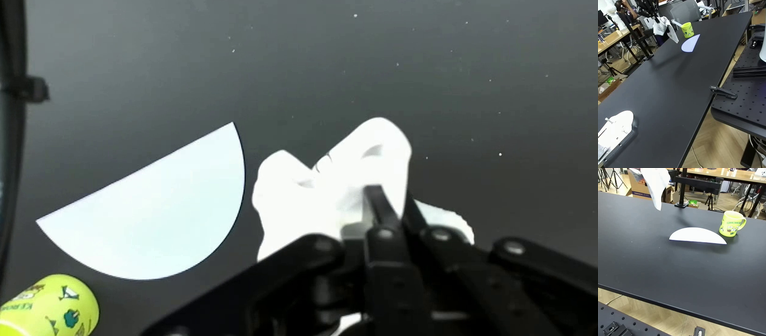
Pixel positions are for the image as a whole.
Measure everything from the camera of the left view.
State how much farther from the camera the small white soft cloth towel located at (307, 206) is than pixel (437, 294).
3.1 inches
which one closer to camera, pixel (530, 331) or pixel (193, 234)?
pixel (530, 331)
Report the point-to-point distance between pixel (219, 68) and the small white soft cloth towel located at (307, 206).
11.2 inches
How far does the camera sit from pixel (219, 68)?
17.3 inches
Please compare pixel (110, 208) and pixel (541, 22) and say which is nearer to the camera.
pixel (541, 22)
What depth does the camera see pixel (187, 232) at?
19.1 inches
Pixel (110, 208) from pixel (437, 294), distance?
17.7 inches
